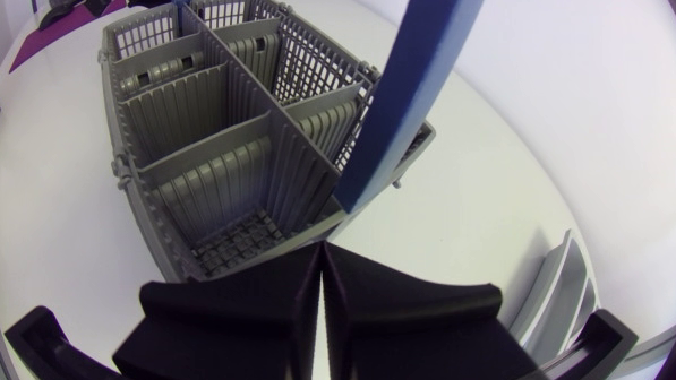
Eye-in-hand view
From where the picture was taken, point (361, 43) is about 42.6 cm away.
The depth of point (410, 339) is 3.8 cm.
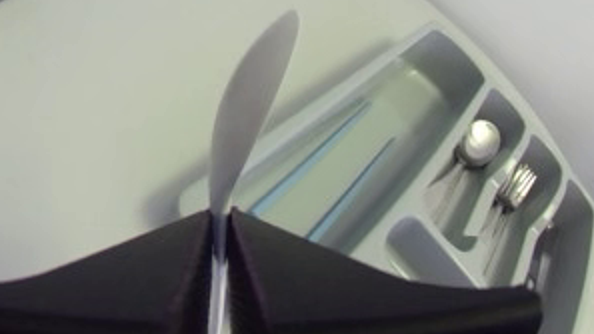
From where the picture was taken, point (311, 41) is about 41.5 cm away.
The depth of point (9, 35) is 24.9 cm.
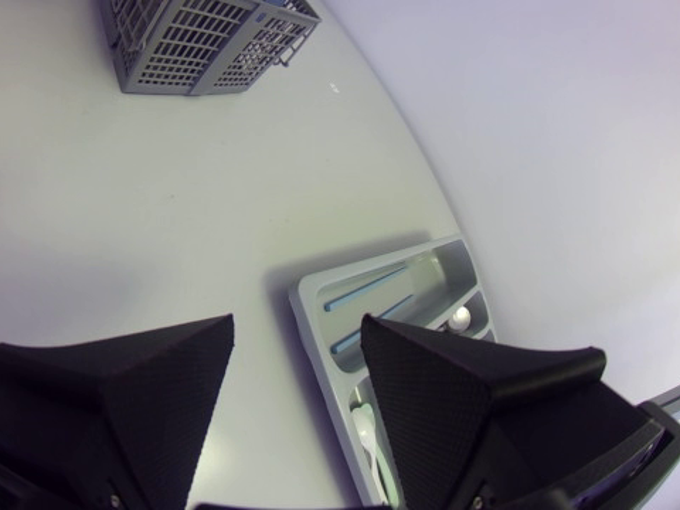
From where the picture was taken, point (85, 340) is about 13.2 cm away.
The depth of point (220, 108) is 27.1 cm.
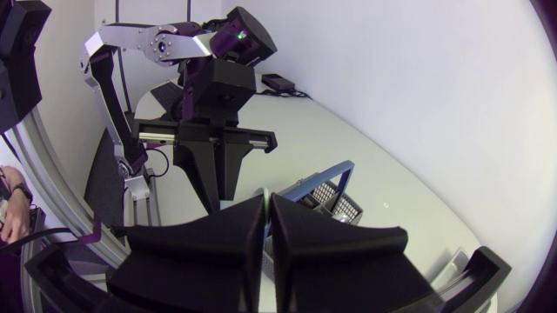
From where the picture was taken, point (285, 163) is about 66.4 cm away.
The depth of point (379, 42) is 66.5 cm.
